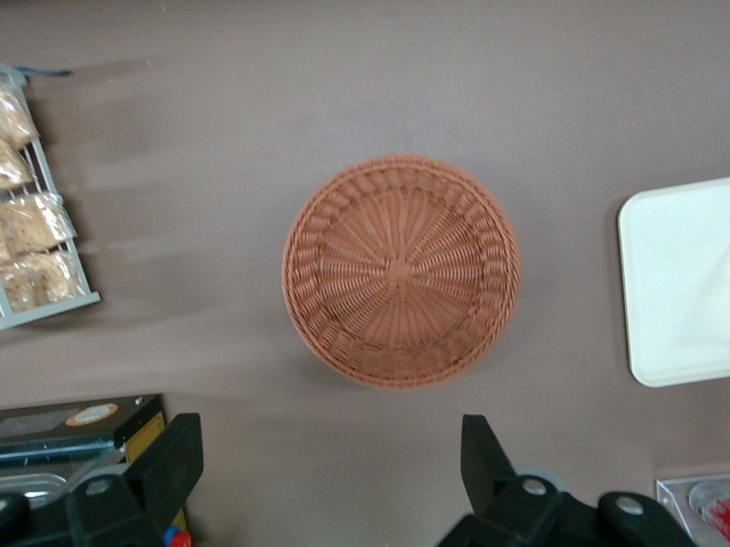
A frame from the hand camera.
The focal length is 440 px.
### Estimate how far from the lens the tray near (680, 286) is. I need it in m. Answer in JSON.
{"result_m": 0.589}

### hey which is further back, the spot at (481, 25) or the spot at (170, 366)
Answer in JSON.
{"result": "spot at (170, 366)"}

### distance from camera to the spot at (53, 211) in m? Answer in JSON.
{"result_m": 0.575}

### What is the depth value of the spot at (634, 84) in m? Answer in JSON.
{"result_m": 0.556}

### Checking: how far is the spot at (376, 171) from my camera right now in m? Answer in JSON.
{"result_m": 0.534}

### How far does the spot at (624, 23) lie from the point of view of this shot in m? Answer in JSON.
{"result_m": 0.546}

